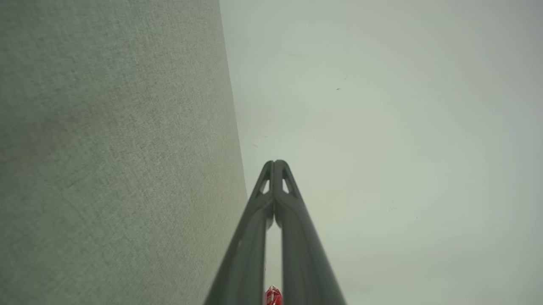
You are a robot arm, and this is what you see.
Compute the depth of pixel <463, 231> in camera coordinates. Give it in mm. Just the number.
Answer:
528
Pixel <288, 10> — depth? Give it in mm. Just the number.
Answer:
400
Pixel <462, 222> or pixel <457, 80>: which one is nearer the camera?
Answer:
pixel <457, 80>
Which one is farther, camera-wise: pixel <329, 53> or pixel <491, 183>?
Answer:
pixel <491, 183>
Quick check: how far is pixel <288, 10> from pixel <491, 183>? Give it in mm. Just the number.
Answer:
631
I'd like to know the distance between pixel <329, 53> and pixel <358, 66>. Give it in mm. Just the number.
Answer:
69
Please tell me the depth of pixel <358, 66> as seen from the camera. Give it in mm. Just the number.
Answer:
425
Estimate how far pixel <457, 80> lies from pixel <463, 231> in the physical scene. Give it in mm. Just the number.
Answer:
405
